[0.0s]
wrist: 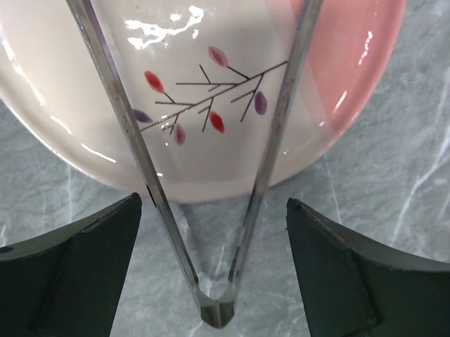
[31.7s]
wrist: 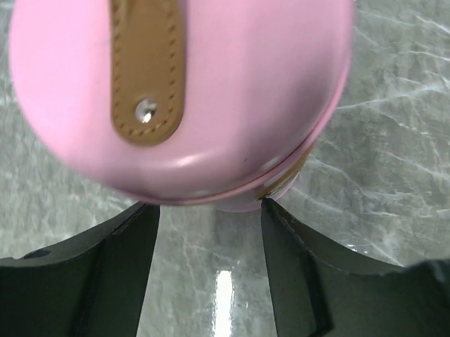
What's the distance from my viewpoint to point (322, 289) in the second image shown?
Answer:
In camera coordinates, point (322, 289) in the second image shown has a depth of 61 mm.
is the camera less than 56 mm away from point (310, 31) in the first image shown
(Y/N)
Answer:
N
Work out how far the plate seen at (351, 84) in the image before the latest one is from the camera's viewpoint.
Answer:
The z-distance from the camera to the plate seen at (351, 84) in the image before the latest one is 150 mm.
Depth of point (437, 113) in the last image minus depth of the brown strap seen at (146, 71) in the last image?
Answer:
Relative to the camera, point (437, 113) in the last image is deeper than the brown strap seen at (146, 71) in the last image by 144 mm.
